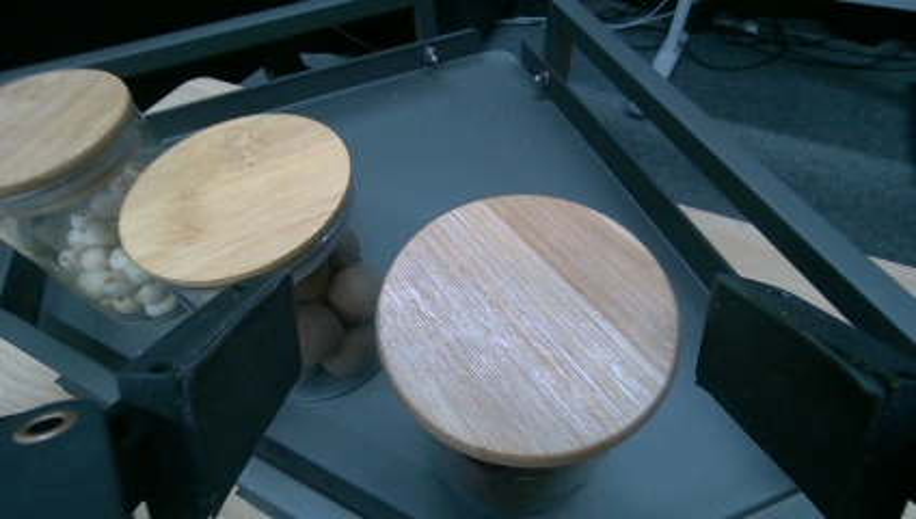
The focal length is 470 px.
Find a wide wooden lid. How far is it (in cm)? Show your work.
Location: (530, 325)
Endpoints: (393, 383), (664, 275)
Size in the image = √((664 − 393)² + (383 − 275)²) = 292 px
Actual size ≈ 6.4 cm
Depth = focal length × actual size / size in the image = 470 × 6.4 / 292 = 10.3 cm
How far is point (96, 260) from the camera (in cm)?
17.0
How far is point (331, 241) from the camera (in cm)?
12.9
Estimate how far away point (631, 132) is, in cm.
136.4
